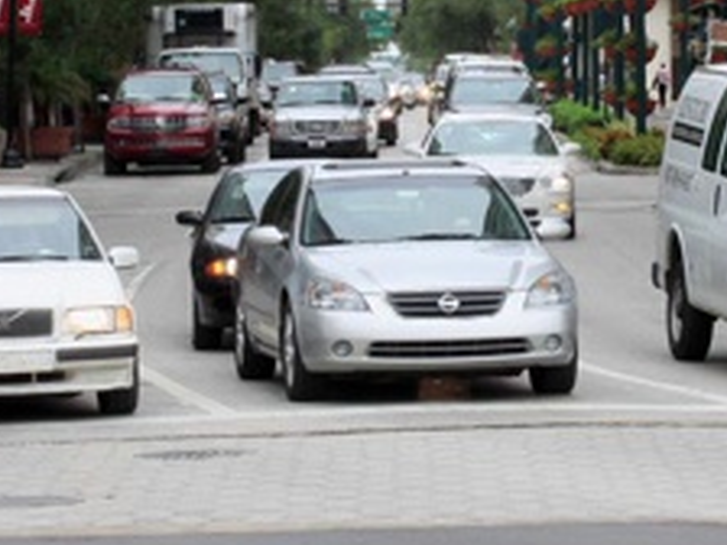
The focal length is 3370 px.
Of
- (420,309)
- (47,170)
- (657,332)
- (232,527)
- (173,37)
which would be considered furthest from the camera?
(173,37)

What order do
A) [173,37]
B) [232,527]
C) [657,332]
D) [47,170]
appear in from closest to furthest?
[232,527]
[657,332]
[47,170]
[173,37]

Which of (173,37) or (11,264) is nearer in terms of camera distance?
(11,264)

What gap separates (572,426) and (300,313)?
8.02 ft

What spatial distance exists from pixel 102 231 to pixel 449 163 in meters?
21.8

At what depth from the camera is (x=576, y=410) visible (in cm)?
2068

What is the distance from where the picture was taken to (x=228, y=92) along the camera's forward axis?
67.2m

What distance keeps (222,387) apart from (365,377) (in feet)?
4.55

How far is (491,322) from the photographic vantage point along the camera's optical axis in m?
21.1

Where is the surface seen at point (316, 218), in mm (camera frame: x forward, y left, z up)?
(22404, 312, 356)

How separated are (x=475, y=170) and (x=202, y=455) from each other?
4818 millimetres

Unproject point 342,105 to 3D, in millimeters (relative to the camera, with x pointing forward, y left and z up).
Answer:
(63619, 398, 3155)

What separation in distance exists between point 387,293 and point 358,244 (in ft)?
3.22

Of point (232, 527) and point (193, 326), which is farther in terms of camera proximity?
point (193, 326)

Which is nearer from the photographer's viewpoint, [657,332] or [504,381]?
[504,381]

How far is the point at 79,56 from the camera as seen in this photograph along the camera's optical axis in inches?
2898

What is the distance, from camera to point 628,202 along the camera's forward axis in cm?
5032

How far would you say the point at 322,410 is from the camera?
21216 mm

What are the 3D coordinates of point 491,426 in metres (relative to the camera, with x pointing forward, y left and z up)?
(19.80, -0.75, -0.91)

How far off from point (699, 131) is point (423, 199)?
3.29 metres

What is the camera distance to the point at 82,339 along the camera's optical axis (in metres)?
20.7

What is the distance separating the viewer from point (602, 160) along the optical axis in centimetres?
6288

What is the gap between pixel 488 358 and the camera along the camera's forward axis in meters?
21.1
